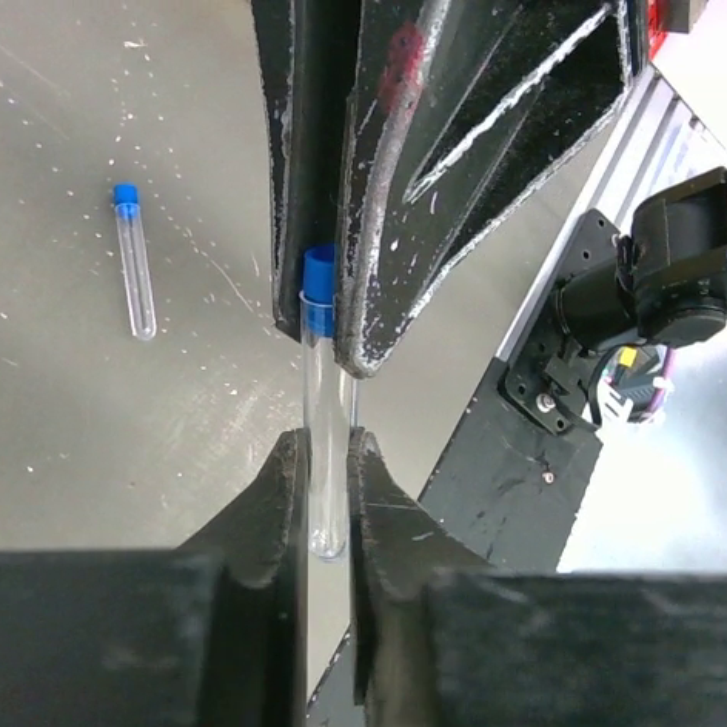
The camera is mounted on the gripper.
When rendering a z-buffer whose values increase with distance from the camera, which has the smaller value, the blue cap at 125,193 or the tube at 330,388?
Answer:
the tube
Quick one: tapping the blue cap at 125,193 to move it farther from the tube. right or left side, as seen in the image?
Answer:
right
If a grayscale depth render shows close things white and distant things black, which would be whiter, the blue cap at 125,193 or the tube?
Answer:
the tube
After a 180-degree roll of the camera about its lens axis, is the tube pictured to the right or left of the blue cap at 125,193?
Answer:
left
